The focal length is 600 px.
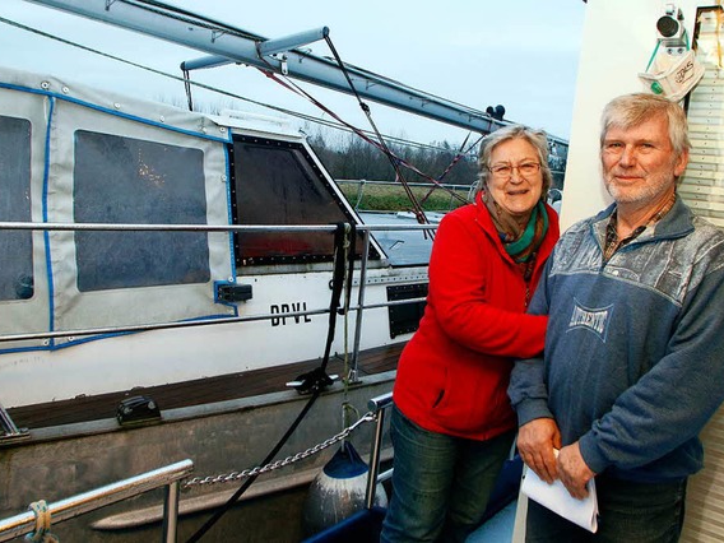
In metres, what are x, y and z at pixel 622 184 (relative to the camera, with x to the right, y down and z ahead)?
(0.66, -0.22, 1.51)

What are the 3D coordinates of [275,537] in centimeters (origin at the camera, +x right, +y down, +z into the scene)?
(-50, 155, 351)

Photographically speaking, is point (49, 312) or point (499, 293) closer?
point (499, 293)

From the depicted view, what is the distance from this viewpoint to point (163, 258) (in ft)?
13.0

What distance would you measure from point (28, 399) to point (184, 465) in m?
2.22

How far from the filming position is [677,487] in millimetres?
1566

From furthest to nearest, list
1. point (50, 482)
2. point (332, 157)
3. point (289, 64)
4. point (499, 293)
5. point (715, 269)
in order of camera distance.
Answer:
point (332, 157)
point (289, 64)
point (50, 482)
point (499, 293)
point (715, 269)

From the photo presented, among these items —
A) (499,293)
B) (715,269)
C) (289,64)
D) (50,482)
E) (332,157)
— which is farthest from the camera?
(332,157)

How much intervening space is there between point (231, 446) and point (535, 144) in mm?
2327

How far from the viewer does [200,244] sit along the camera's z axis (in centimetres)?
409

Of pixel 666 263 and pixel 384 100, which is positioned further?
pixel 384 100

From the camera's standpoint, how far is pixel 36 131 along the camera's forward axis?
348 cm

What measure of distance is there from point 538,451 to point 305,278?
9.89 feet

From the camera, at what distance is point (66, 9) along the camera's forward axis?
12.0 ft

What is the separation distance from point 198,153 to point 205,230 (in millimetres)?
1507

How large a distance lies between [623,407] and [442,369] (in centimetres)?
63

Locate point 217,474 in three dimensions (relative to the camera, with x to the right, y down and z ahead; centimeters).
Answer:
(-78, 109, 324)

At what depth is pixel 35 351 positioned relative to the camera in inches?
132

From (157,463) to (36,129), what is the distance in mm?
2025

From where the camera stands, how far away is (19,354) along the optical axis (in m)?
3.31

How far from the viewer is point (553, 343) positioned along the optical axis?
165cm

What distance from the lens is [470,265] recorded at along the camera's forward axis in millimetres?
1835

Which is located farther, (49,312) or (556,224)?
(49,312)
